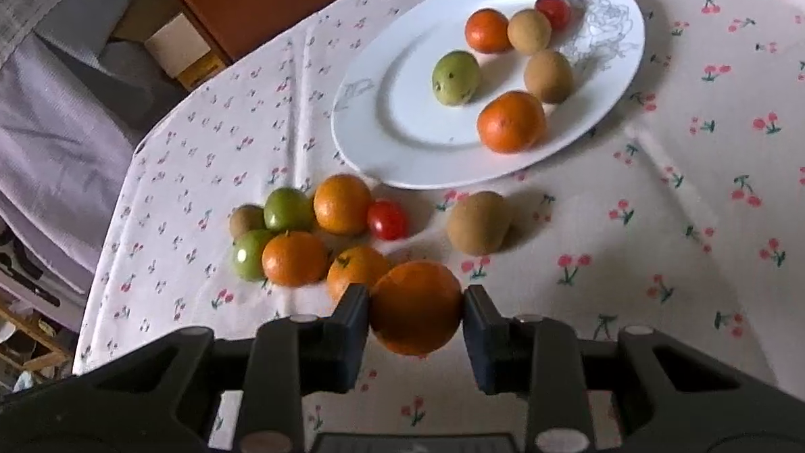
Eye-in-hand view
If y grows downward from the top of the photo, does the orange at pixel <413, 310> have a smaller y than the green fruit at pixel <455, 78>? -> No.
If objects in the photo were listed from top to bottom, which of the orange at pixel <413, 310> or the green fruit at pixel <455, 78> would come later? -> The orange.
